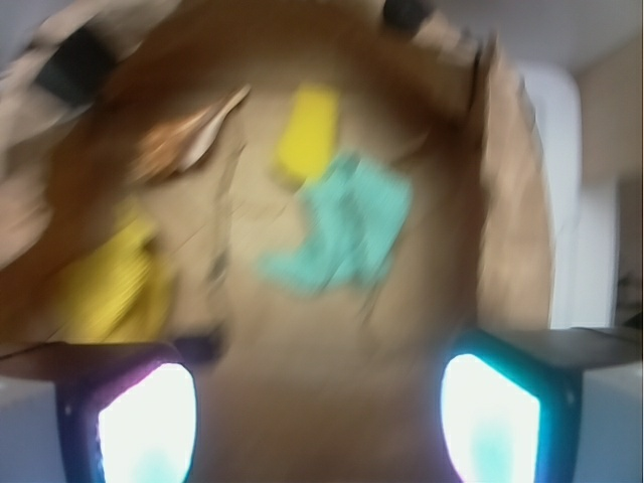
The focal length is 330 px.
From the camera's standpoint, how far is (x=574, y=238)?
8.70 inches

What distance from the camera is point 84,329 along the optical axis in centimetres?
19.4

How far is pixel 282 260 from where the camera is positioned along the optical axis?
0.210 metres

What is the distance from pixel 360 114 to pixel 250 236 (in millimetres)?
105

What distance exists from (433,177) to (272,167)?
0.103 metres

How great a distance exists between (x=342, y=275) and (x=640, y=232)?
23.0cm

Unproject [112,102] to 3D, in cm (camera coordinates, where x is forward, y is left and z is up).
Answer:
(19.7, 12.0, 8.9)

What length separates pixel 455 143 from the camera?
20.3cm

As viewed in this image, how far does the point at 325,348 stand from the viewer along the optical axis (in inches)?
8.26

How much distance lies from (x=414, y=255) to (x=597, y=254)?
0.140m

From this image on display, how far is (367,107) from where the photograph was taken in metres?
0.209

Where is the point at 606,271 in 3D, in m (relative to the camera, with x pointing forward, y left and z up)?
(0.222, -0.218, -0.018)

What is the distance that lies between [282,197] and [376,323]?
0.328 ft

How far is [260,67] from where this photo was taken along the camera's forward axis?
20.0 cm

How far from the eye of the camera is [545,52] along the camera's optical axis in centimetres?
21.1

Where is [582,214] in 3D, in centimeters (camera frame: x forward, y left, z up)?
(22.1, -19.6, 2.2)

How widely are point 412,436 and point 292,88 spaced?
237 mm

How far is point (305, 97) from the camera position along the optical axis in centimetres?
20.8
